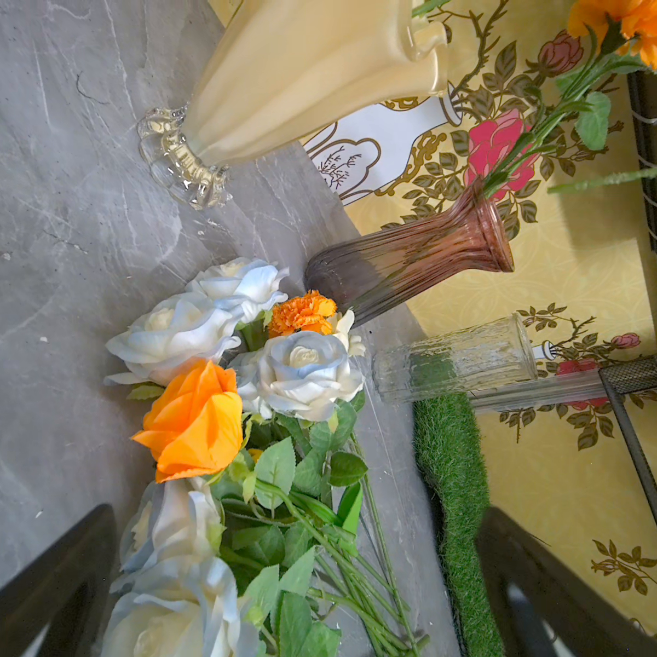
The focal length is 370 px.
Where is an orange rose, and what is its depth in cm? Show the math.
Position in the image: (191, 436)
Opposite edges: (170, 382), (220, 470)
Apparent span = √((220 - 170)² + (470 - 382)²) = 101 px
Actual span ≈ 5.7 cm
Distance from the camera = focal length × actual span / apparent span = 370 × 5.7 / 101 = 20.9 cm
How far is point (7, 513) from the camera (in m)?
0.187
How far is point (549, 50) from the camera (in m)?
0.456
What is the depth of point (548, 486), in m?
0.760
